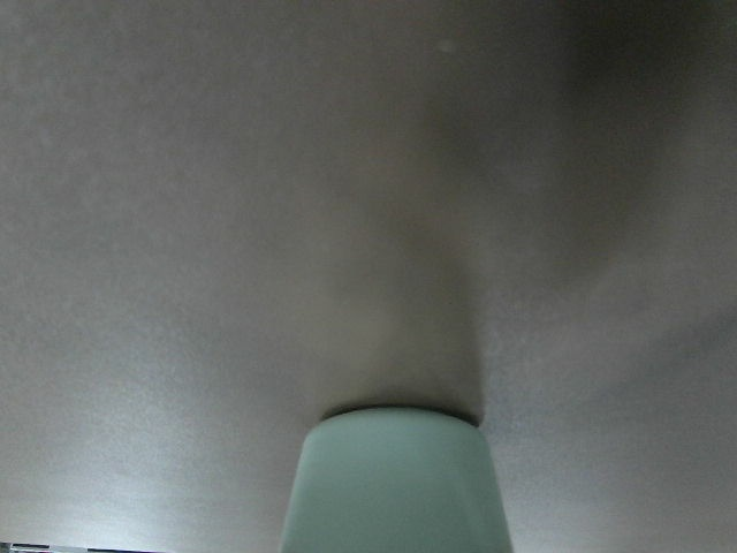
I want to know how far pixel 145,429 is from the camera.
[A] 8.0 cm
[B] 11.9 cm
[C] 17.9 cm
C
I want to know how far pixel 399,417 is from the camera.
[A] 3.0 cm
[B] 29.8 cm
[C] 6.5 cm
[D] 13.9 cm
D
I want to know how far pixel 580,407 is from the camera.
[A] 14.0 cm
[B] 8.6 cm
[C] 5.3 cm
A
